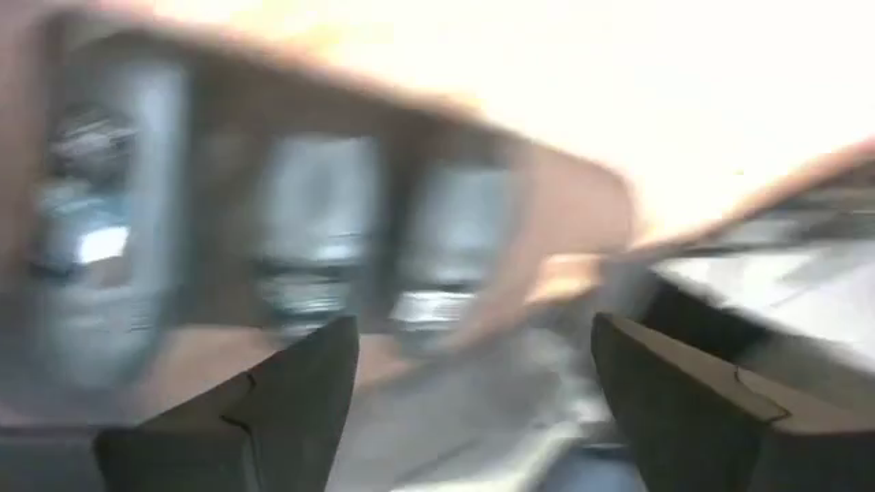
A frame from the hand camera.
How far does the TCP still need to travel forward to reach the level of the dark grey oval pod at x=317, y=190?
Approximately 8.6 cm
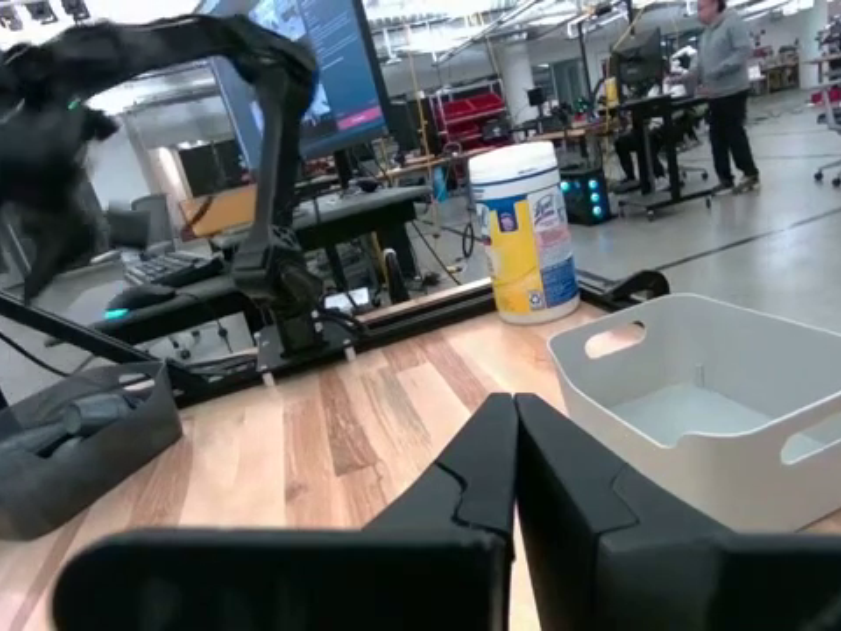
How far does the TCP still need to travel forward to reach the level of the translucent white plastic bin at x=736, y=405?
Approximately 29.1 cm
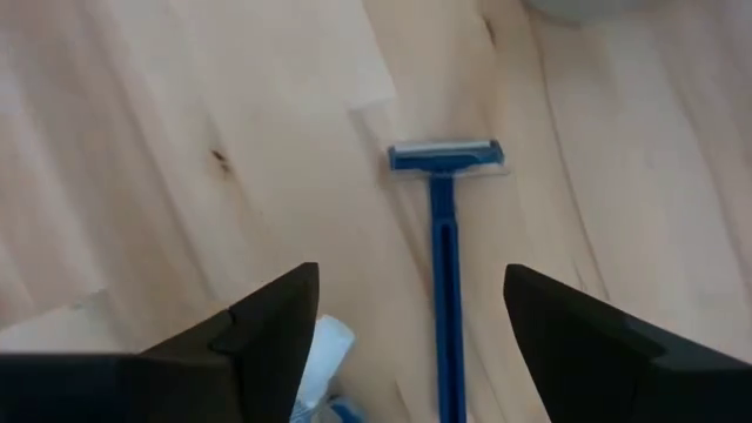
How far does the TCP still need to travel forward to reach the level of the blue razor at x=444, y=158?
Approximately 4.5 cm
